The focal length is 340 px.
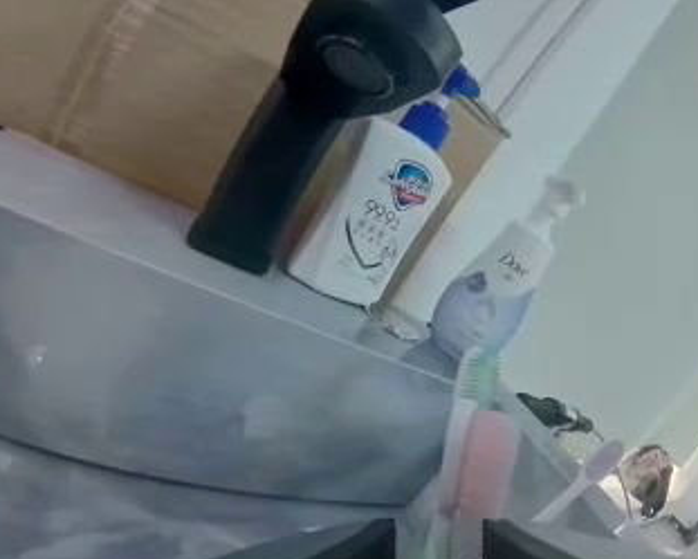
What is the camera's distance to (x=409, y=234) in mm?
236

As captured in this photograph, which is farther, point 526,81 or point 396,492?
point 526,81

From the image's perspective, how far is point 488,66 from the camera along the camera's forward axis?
305 mm

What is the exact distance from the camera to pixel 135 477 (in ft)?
0.582

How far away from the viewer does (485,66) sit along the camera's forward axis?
0.304 meters

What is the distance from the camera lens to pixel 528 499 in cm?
16.0

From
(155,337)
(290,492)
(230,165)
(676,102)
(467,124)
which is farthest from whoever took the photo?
(676,102)

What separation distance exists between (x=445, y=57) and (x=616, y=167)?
2.691 ft

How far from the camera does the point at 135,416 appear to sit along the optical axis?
16.5 centimetres

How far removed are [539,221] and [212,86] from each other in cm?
26.3

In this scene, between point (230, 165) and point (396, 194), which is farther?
point (396, 194)

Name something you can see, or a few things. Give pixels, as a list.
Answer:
- pink-handled toothbrush (485, 459)

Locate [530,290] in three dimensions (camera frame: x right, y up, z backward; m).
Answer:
(0.140, -0.004, -0.239)

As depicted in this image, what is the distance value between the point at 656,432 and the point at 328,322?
1.955 metres

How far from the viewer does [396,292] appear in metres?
0.324

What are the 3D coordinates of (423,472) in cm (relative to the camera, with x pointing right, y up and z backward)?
(5.4, -15.3, -23.5)

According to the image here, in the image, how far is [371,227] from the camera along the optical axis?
21.9cm

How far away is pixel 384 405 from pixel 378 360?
0.115 ft
